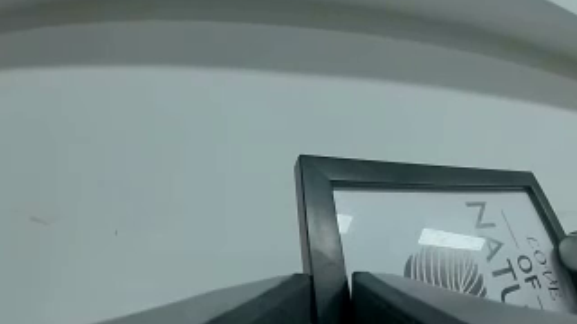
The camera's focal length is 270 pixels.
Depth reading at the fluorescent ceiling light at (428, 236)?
5.3 in
